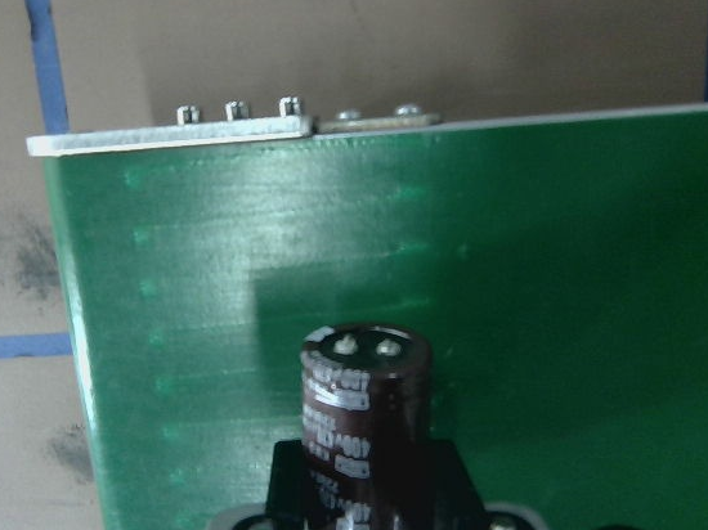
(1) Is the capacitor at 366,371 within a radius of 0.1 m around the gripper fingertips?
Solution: Yep.
